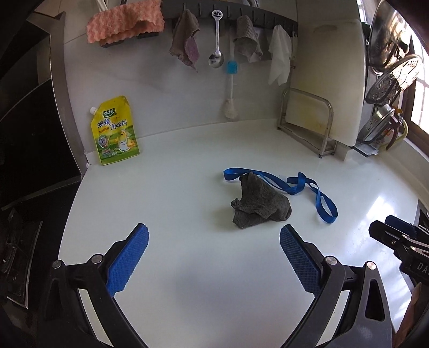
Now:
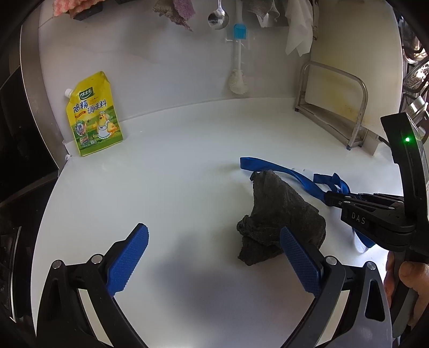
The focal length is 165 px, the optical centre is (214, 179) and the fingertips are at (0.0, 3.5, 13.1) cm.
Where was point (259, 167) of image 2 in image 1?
[243, 174]
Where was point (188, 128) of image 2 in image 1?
[191, 145]
